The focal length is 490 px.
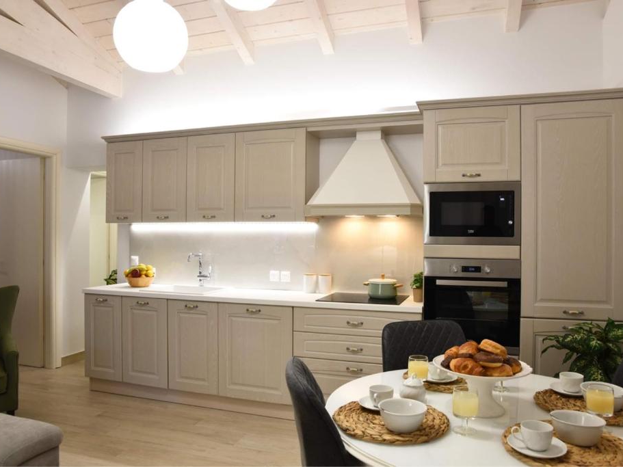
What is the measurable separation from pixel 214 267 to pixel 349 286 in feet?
4.23

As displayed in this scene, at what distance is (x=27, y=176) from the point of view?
199 inches

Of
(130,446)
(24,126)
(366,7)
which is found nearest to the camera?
(130,446)

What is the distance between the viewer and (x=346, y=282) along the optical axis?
13.3ft

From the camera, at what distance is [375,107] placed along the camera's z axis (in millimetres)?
3993

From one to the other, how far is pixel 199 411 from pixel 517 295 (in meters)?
2.47

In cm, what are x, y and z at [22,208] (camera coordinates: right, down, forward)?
(-296, -26, 508)

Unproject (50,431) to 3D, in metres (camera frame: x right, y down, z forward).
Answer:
(-1.19, 0.90, 2.26)

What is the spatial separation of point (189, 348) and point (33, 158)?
108 inches

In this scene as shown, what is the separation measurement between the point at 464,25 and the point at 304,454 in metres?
3.39

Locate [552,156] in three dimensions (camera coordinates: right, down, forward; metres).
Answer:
(1.50, -0.48, 3.04)

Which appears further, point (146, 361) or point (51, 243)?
point (51, 243)

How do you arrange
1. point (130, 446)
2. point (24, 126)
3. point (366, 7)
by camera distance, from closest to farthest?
point (130, 446) → point (366, 7) → point (24, 126)

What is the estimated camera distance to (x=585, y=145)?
9.79 ft

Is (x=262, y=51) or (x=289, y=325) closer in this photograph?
(x=289, y=325)

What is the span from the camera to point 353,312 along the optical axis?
3420 millimetres

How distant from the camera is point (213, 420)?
11.8ft

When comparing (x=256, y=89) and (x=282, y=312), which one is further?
(x=256, y=89)

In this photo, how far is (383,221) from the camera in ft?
12.9

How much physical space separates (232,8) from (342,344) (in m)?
2.74

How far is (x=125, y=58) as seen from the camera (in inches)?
94.2

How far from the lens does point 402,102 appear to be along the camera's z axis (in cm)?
391

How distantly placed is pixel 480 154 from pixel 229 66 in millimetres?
2465
